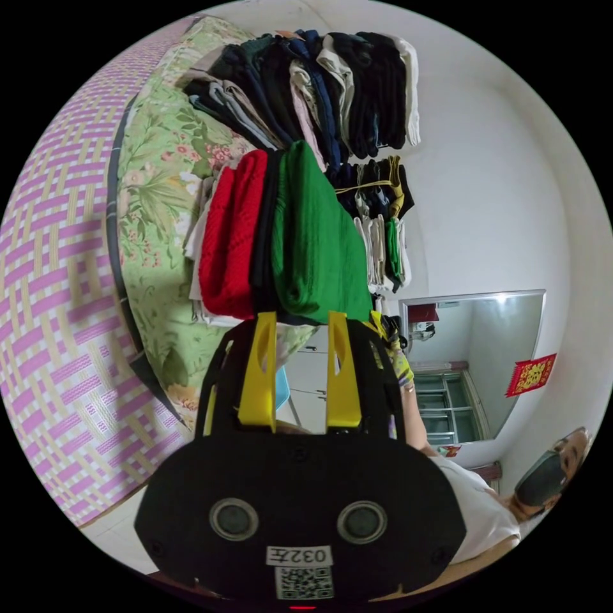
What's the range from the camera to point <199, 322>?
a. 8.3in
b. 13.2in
a
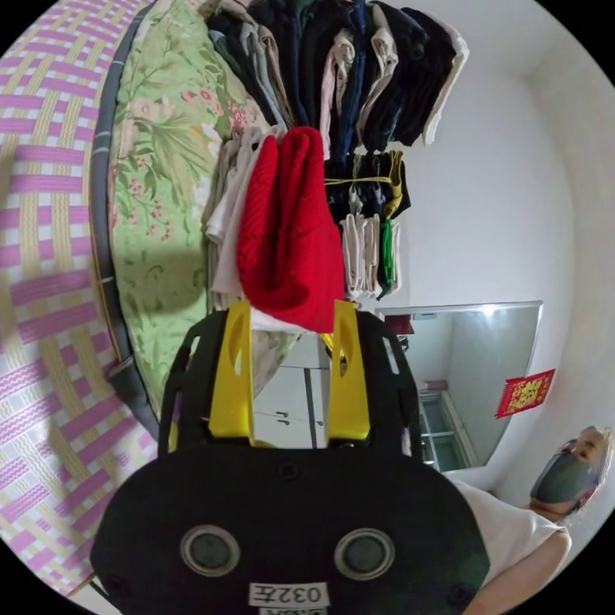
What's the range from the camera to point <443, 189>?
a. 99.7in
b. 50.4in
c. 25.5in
b
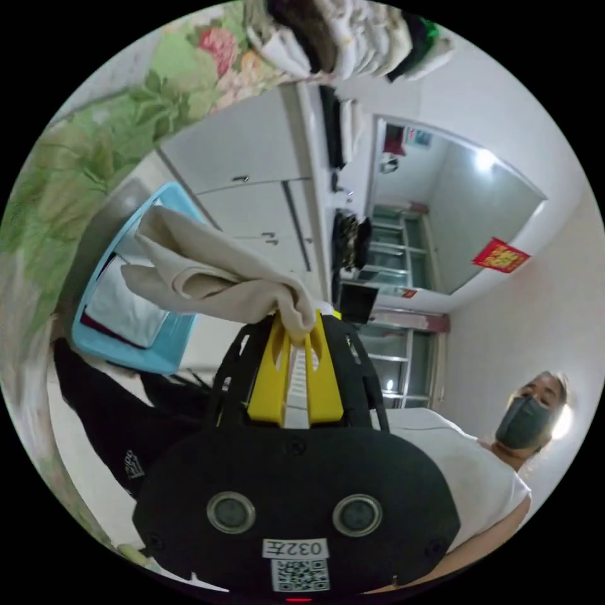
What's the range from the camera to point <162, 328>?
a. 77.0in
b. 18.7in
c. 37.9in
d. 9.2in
b
